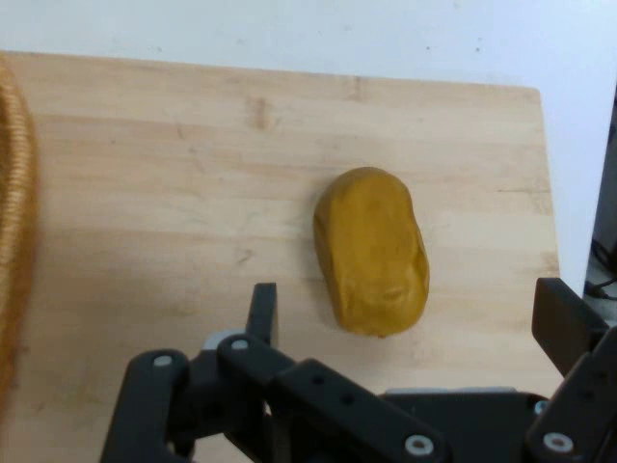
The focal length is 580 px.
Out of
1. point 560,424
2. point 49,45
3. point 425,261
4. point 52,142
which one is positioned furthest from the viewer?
point 49,45

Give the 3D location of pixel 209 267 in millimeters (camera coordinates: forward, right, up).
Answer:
(325, -55, -21)

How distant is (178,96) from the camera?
362 mm

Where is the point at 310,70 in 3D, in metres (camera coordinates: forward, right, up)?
(0.393, 0.001, 0.108)

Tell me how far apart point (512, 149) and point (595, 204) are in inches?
2.68

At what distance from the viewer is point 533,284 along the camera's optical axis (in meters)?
0.338

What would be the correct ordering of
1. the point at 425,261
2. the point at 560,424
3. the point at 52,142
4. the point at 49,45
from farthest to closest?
1. the point at 49,45
2. the point at 52,142
3. the point at 425,261
4. the point at 560,424

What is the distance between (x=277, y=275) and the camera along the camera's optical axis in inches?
12.86

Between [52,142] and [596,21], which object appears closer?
[52,142]

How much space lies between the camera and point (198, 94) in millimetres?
364

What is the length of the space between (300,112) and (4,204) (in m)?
0.177

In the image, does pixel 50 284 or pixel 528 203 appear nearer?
pixel 50 284

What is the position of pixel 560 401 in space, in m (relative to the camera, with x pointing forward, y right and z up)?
(0.105, 0.045, -0.030)

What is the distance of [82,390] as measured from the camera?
297mm

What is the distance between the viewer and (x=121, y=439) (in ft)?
0.338

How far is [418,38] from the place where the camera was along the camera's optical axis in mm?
411

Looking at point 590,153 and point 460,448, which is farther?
point 590,153

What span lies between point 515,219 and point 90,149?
25.6cm

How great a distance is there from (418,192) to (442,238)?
32 mm

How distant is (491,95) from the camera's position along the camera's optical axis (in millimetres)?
383

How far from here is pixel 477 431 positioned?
105mm

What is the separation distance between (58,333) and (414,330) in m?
0.189

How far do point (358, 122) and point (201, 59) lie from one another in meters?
0.116
